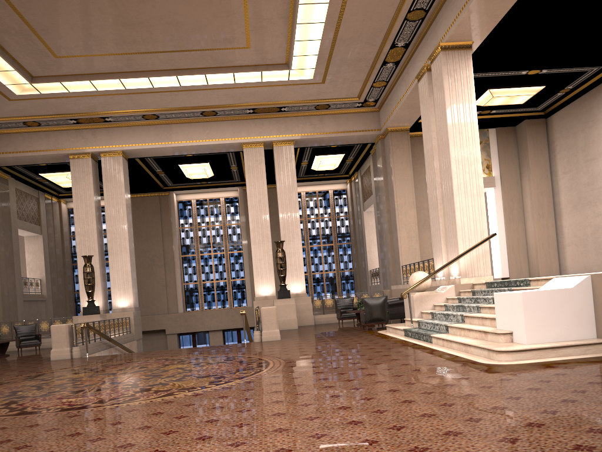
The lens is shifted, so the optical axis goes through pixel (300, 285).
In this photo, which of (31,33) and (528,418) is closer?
(528,418)

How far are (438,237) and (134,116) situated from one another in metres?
10.5

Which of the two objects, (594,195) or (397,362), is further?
(594,195)

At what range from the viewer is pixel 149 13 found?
11.3 meters

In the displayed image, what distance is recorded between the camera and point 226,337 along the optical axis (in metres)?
24.3

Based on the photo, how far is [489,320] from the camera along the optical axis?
7928 millimetres

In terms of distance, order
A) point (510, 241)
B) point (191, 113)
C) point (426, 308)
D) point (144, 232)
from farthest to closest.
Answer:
point (144, 232) > point (510, 241) > point (191, 113) > point (426, 308)

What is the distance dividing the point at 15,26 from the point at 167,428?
11199 mm

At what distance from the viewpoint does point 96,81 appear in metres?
14.2

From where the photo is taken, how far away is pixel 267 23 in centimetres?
1216

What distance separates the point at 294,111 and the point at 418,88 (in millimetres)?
4871

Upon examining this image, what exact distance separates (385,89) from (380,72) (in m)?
1.32

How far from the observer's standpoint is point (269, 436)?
374 centimetres

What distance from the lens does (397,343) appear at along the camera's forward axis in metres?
9.38

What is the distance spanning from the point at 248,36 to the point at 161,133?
5.86 m

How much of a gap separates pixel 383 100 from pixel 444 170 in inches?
242

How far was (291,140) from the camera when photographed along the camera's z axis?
58.3 feet

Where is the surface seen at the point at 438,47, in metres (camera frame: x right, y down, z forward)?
(3.09, -5.34, 11.63)

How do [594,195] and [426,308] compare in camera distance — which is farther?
[594,195]

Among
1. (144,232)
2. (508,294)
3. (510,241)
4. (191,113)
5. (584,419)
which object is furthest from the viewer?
(144,232)

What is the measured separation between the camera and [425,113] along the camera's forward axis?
12951 millimetres

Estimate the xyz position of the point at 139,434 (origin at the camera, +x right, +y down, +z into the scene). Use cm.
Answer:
(-129, 119, 414)

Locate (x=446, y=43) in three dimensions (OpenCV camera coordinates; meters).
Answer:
(3.24, -5.39, 11.54)
